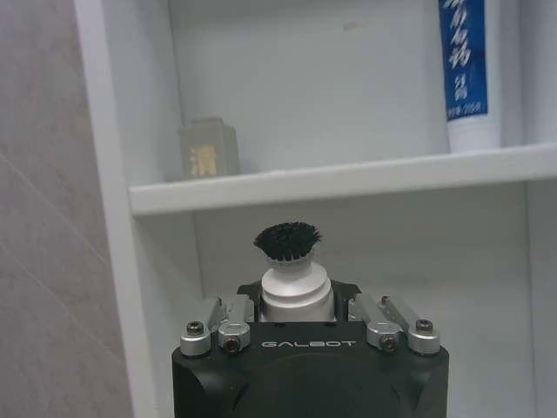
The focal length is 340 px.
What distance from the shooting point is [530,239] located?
0.851 feet

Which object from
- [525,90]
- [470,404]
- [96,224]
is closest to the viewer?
[525,90]

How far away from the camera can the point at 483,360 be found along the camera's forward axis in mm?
271

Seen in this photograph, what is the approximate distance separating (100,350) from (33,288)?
89 millimetres

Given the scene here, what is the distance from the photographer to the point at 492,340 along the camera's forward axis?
0.270m

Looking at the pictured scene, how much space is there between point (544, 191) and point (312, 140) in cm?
17.0

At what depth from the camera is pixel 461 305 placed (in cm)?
27.2

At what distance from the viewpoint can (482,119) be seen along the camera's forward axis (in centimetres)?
22.0

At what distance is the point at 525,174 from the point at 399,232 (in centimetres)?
11.1

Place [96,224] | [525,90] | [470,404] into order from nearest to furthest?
[525,90] → [470,404] → [96,224]

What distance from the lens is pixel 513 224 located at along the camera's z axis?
0.262 meters

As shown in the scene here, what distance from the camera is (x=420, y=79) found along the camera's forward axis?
0.260 m

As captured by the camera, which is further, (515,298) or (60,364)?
(60,364)

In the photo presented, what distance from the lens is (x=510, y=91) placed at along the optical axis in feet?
0.810

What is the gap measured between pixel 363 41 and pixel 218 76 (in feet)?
0.393

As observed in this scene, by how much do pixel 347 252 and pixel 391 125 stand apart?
106mm

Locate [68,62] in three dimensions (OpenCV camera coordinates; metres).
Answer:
(-0.192, -0.137, 0.306)

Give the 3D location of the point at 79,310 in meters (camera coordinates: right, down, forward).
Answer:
(-0.194, 0.094, 0.326)

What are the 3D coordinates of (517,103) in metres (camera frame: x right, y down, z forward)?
(0.172, -0.080, 0.246)

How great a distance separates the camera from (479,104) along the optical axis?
22.0 cm

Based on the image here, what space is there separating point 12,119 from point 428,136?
1.210 feet

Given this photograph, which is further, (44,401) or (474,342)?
(44,401)

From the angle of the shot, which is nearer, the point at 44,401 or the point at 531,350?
the point at 531,350
